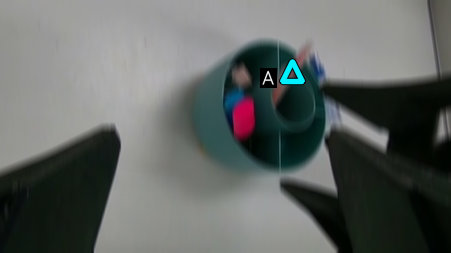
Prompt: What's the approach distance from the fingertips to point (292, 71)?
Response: Around 6.4 inches forward.

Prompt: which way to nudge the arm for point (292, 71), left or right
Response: For point (292, 71), it's right.

